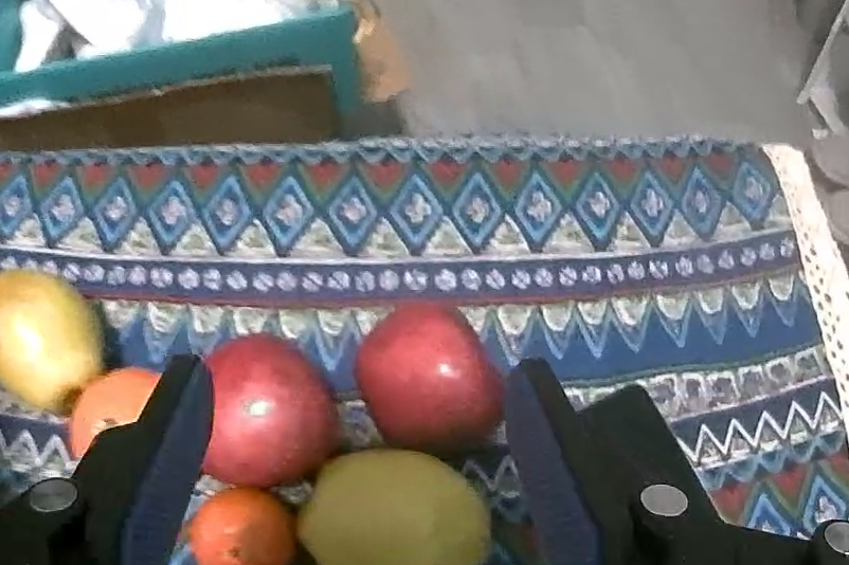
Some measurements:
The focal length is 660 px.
If this photo were rotated 180 degrees, which side of the red apple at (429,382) would the small orange at (240,530) be on: right or left?
Answer:
right
Is the small orange at (240,530) less or more of a hazard to an arm working on the right side of the view than to one on the left?
Answer:
less
